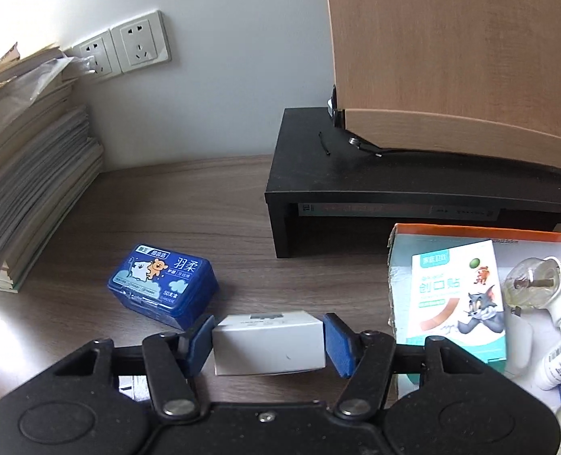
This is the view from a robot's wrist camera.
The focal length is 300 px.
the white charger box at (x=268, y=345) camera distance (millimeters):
123
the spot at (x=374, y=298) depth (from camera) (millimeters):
237
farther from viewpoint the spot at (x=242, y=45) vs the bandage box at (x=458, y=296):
spot at (x=242, y=45)
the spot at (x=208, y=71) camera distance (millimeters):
369
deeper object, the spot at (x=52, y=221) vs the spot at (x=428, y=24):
spot at (x=52, y=221)
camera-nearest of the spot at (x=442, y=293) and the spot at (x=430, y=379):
spot at (x=430, y=379)
